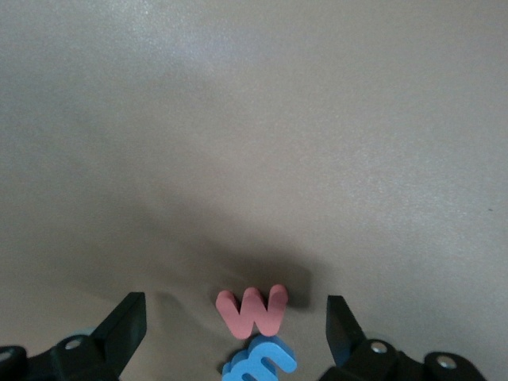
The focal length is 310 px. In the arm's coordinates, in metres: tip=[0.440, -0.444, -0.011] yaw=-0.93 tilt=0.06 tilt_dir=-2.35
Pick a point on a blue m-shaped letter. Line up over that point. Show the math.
Blue m-shaped letter: pixel (251, 361)
Where the gripper would land: (237, 310)
Error right in the image ≈ 0.007 m
Error up in the image ≈ -0.024 m
Image right, in the arm's axes = (cos(yaw), sin(yaw)) = (cos(-0.93), sin(-0.93)) = (0.598, -0.802)
Image up, in the arm's axes = (-sin(yaw), cos(yaw)) = (0.802, 0.598)
Move = error right × image right + error up × image up = 0.007 × (0.598, -0.802) + (-0.024) × (0.802, 0.598) = (-0.015, -0.020) m
Goal = tip + move = (0.440, -0.444) + (-0.015, -0.020) = (0.425, -0.464) m
Distance to move = √((-0.015)² + (-0.020)²) = 0.025 m
Lined up before the move (within 0.02 m)? 0.025 ≥ 0.02, so no
